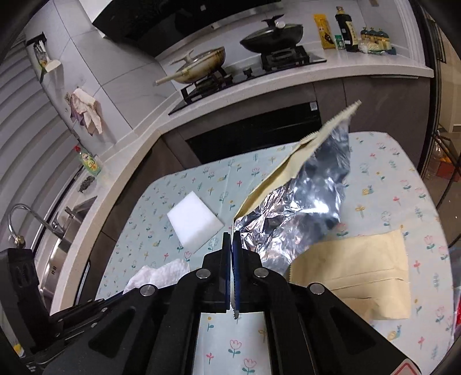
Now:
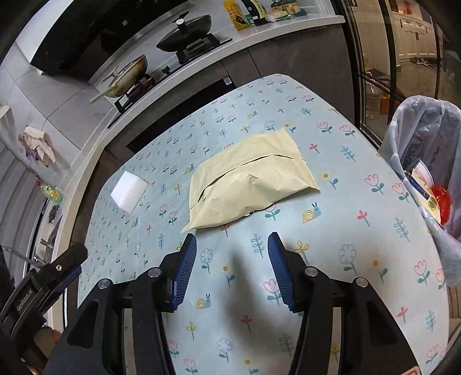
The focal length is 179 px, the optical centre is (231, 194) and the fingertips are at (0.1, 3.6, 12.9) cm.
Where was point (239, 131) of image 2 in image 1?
[353, 209]
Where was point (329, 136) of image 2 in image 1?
[430, 255]
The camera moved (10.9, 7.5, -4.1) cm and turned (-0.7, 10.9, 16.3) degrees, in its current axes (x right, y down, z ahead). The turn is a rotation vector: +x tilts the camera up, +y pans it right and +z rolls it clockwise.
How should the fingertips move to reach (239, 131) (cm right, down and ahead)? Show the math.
In image 1: (353, 209)
Lens distortion: too large to triangulate
Depth by eye ≈ 26.4 cm
Right of the camera ≈ 1.2 cm
Down from the camera ≈ -9.7 cm
From the fingertips = (right, down, depth) − fingertips = (1.2, -9.7, 26.4) − (0.1, 3.6, 12.9) = (1.1, -13.3, 13.5) cm
If I closed now, would that point be between the fingertips? no
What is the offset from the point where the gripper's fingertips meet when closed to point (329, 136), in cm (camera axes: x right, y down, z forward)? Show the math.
In image 1: (430, 255)
Lens distortion: too large to triangulate
Depth by eye ≈ 18.2 cm
Right of the camera ≈ 11.6 cm
Down from the camera ≈ -6.9 cm
From the fingertips = (right, down, depth) − fingertips = (11.6, -6.9, 18.2) − (0.1, 3.6, 12.9) = (11.5, -10.5, 5.3) cm
If I closed now, would that point be between the fingertips? no
